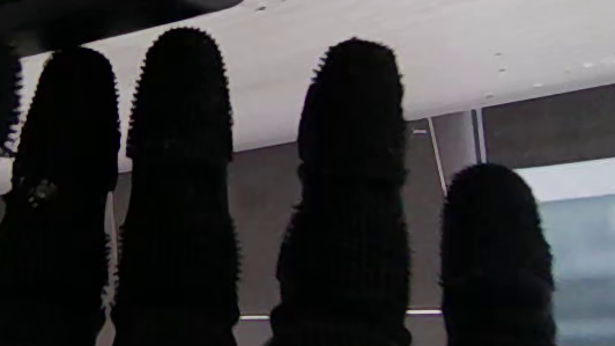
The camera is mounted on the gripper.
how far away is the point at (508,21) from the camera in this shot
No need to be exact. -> Somewhere near 25 cm.
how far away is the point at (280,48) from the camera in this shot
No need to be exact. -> Somewhere near 23 cm.
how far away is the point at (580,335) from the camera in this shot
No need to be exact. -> Somewhere near 56 cm.
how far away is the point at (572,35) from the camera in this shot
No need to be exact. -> Somewhere near 29 cm.
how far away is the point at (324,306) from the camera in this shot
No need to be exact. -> Somewhere near 11 cm.
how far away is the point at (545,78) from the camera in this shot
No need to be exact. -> Somewhere near 39 cm.
